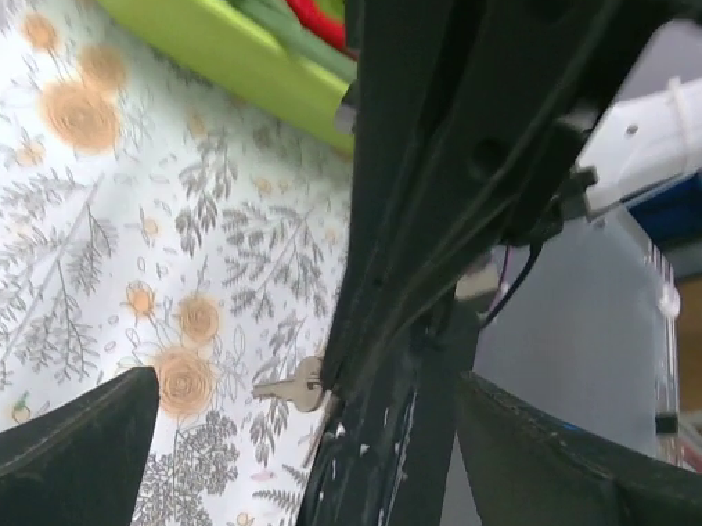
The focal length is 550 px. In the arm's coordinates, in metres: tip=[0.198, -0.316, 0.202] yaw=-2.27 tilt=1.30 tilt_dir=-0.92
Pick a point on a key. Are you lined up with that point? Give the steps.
Key: pixel (302, 388)
Spot straight below the gripper: (94, 443)
Error right in the picture ≈ 0.026 m
Error up in the picture ≈ 0.008 m
Picture right, in the arm's axes = (cos(yaw), sin(yaw)) = (cos(-2.27), sin(-2.27)) = (-0.644, -0.765)
Picture up, in the arm's axes = (-sin(yaw), cos(yaw)) = (0.765, -0.644)
Move = error right × picture right + error up × picture up = 0.026 × (-0.644, -0.765) + 0.008 × (0.765, -0.644) = (-0.011, -0.025) m
New position = tip + move = (0.198, -0.316) + (-0.011, -0.025) = (0.187, -0.341) m
Distance to move = √((-0.011)² + (-0.025)²) = 0.027 m
Lined up (within 0.02 m)? 0.027 ≥ 0.02, so no
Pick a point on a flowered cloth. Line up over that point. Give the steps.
Flowered cloth: pixel (90, 215)
Spot straight below the gripper: (94, 443)
Error right in the picture ≈ -0.021 m
Error up in the picture ≈ 0.129 m
Picture right, in the arm's axes = (cos(yaw), sin(yaw)) = (cos(-2.27), sin(-2.27)) = (-0.644, -0.765)
Picture up, in the arm's axes = (-sin(yaw), cos(yaw)) = (0.765, -0.644)
Move = error right × picture right + error up × picture up = -0.021 × (-0.644, -0.765) + 0.129 × (0.765, -0.644) = (0.112, -0.067) m
New position = tip + move = (0.198, -0.316) + (0.112, -0.067) = (0.310, -0.383) m
Distance to move = √(0.112² + (-0.067)²) = 0.131 m
Lined up already (within 0.02 m)? 0.131 ≥ 0.02, so no
